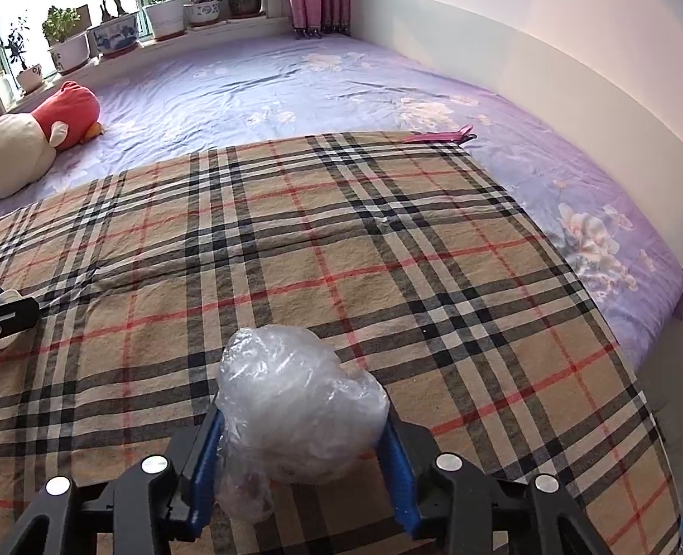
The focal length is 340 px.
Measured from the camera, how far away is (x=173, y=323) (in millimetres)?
147

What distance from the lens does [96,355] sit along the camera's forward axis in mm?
131

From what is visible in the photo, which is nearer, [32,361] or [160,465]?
[160,465]

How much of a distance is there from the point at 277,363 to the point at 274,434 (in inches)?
0.82

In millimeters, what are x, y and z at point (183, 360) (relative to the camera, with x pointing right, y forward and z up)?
(-67, 133, -35)

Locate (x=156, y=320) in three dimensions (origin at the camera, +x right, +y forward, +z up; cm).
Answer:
(-8.8, 14.7, -1.9)

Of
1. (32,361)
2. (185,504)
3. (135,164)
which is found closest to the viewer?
(185,504)

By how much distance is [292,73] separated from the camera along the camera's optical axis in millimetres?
1118

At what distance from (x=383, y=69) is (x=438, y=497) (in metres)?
1.415

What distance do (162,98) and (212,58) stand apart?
0.440m

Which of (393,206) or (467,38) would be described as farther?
(467,38)

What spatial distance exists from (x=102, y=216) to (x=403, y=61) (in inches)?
55.71

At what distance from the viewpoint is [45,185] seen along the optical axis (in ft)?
2.222

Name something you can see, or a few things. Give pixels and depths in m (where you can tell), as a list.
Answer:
- plaid blanket [305, 252]: 0.181 m
- crumpled clear plastic bag [299, 402]

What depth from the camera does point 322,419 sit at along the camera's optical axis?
3.50 inches

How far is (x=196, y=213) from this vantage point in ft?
0.679

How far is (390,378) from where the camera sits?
133 mm

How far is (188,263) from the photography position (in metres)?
0.174
